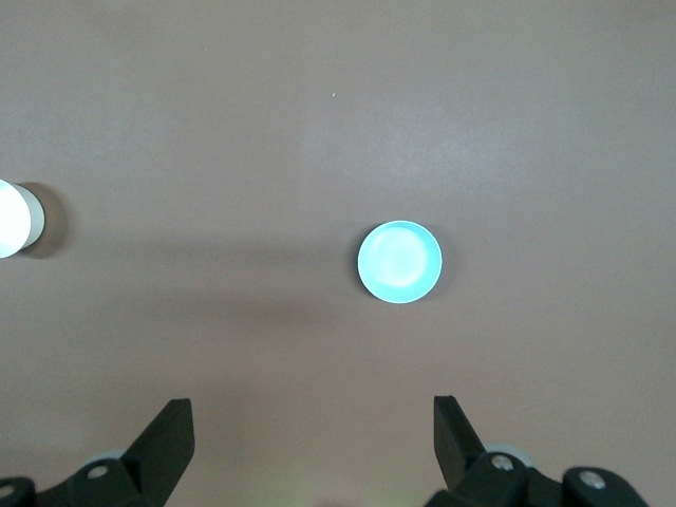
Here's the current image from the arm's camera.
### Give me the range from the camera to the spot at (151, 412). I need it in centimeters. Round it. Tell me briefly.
Estimated at 70 cm.

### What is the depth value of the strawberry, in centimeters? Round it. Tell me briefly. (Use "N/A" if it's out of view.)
N/A

